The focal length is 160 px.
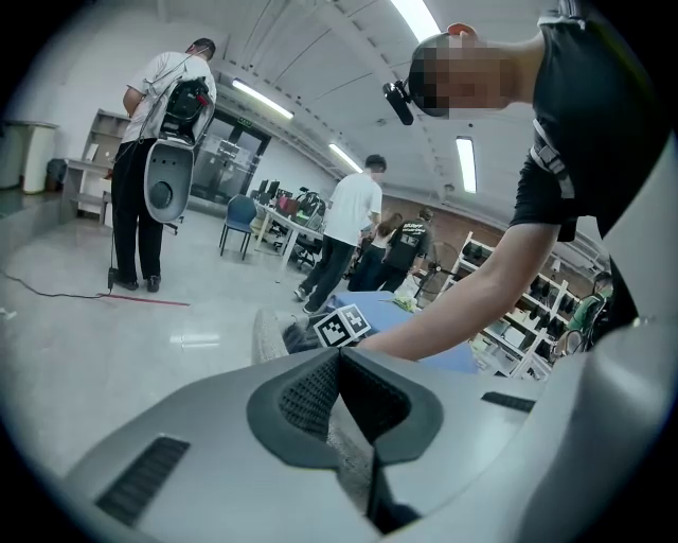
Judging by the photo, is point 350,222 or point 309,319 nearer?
point 309,319

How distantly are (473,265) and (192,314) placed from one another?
4037 millimetres

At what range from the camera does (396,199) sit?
4.469 metres

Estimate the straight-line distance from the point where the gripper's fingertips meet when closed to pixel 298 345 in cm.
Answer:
31.7

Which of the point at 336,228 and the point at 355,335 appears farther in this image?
the point at 336,228

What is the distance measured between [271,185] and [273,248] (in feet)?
4.397

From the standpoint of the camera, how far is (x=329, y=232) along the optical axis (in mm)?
1503

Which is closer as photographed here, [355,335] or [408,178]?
[355,335]

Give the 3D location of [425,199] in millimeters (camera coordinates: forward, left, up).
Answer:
(3900, -2344, 1937)

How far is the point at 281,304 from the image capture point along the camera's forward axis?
5.191ft

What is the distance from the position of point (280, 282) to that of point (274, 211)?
114.4 centimetres

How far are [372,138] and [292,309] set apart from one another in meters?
3.628

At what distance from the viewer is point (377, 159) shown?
1.380m

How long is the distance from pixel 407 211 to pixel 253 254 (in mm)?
4043

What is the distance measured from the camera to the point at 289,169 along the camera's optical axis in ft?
14.848

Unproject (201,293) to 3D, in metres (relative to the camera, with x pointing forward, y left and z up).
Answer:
(1.124, 1.188, -0.197)

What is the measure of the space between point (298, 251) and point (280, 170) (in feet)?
10.540

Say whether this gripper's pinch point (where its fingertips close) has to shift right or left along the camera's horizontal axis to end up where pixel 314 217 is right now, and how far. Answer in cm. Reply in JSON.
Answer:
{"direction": "left", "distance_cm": 31.7}

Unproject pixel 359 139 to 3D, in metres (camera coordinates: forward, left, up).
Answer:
(3.020, -0.444, 2.958)

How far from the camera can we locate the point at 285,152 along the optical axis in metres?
4.224

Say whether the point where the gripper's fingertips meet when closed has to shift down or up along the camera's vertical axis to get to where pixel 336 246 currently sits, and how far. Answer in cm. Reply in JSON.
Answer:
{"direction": "up", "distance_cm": 28.3}

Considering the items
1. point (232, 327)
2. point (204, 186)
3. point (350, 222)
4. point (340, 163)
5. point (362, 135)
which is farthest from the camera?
point (340, 163)

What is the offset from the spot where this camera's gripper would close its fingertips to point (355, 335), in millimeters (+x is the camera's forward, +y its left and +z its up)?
(167, -20, -65)

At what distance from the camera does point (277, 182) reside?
280.0cm

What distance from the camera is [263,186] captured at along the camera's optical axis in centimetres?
380.9

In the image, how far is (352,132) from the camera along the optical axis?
2.837m

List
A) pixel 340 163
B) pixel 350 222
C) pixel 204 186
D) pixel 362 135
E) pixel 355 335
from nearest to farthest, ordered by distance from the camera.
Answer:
pixel 355 335 → pixel 350 222 → pixel 362 135 → pixel 204 186 → pixel 340 163
